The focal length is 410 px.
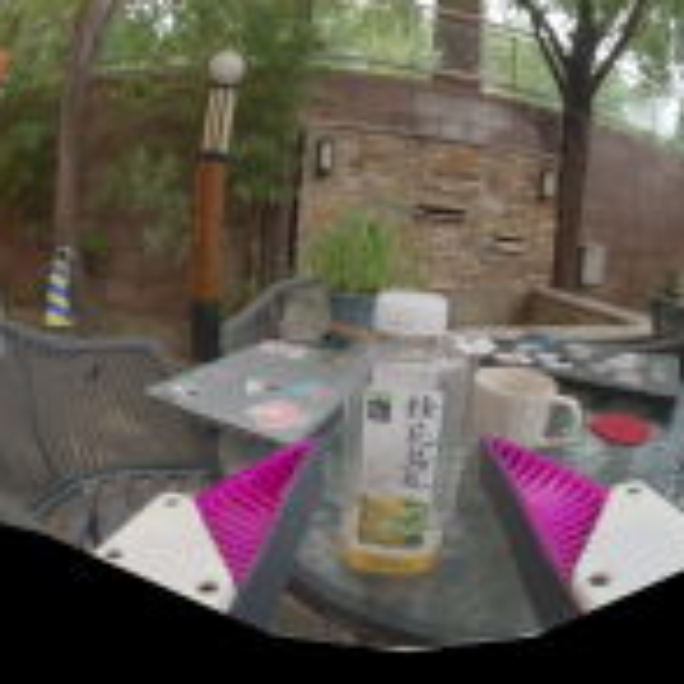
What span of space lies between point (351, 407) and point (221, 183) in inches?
95.65

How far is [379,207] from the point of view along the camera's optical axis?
3269mm

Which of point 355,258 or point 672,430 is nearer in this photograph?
point 672,430

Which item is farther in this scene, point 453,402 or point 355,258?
point 355,258

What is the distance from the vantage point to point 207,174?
2.268 meters

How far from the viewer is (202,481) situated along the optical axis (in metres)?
0.833

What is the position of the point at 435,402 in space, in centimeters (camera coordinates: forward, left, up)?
(25.1, -5.7, -3.9)

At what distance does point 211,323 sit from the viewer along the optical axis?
253.3cm

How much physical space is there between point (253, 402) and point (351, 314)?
29.6 cm

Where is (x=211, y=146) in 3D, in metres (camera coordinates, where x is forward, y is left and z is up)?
(2.250, 0.863, 1.175)

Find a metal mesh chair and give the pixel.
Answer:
(48,416)

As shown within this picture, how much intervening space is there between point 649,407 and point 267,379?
23.90 inches

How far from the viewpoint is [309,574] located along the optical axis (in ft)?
0.860

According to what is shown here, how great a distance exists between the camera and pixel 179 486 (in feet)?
2.643

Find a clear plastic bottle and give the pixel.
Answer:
(397, 449)

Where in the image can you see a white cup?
(514,407)

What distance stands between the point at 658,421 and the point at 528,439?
0.921 ft

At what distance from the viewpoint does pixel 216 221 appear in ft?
7.826

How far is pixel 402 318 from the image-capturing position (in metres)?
0.259
